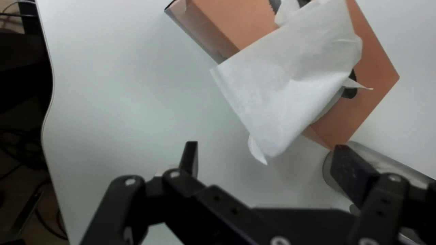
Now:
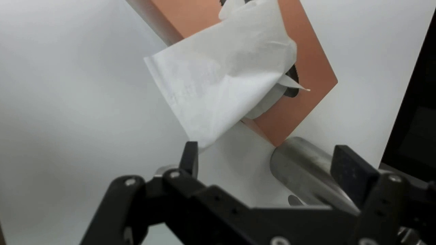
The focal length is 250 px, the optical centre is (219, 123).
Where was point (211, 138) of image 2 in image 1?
[281, 146]
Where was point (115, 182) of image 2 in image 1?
on the gripper
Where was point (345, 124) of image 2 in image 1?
[404, 124]
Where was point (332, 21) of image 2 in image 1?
[381, 15]
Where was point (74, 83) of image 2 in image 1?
[130, 102]
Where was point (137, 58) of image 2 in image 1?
[186, 73]
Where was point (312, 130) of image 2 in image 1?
[367, 133]
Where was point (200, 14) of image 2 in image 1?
[253, 22]
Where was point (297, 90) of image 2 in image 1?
[356, 90]
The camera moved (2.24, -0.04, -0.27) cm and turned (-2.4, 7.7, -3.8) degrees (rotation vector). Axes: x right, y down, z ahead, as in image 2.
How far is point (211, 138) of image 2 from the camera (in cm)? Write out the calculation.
Match in image 1: (281, 146)
Lens distortion: small
Without the rotation = (281, 146) rotated by (2.4, -7.7, 3.8) degrees = (245, 138)
Disparity in x = 245 − 211 = 34 px
Pixels from centre = 245 − 219 = 26 px
Depth = (focal length × move right − pixels from centre × move ahead) ÷ disparity = (250 × 2.24 − 26 × (-0.27)) ÷ 34 = (560 − (-7.02)) ÷ 34 = 567.02 ÷ 34 = 16.7 cm
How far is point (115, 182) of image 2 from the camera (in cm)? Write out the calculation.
Match in image 1: it moves with the camera, so can't triangulate
Depth ≈ 10.7 cm
